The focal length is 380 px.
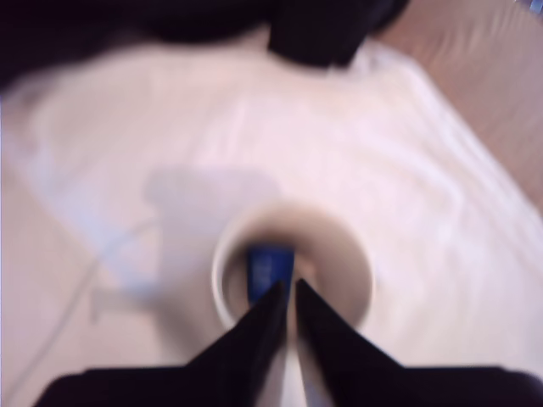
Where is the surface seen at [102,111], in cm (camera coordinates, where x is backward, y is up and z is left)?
(-33.9, 8.0, 15.1)

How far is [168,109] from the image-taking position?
353 mm

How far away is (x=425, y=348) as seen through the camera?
11.88 inches

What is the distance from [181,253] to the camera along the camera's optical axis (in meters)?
0.300

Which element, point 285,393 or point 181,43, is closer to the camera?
point 285,393

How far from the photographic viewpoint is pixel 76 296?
273 mm

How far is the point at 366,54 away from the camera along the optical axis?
0.429 metres

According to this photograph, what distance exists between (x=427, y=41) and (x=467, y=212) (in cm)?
22.3

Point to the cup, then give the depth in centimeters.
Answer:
(339, 245), 25.5 centimeters

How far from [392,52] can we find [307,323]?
0.417 meters

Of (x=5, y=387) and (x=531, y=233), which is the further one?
(x=531, y=233)

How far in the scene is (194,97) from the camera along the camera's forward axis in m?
0.364

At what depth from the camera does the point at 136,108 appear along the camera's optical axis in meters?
0.347

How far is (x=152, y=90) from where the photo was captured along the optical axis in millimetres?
358

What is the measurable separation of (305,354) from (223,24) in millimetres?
370

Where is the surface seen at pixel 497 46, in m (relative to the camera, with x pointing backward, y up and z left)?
(-0.482, 0.195, -0.279)

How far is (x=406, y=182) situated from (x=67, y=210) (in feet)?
0.969
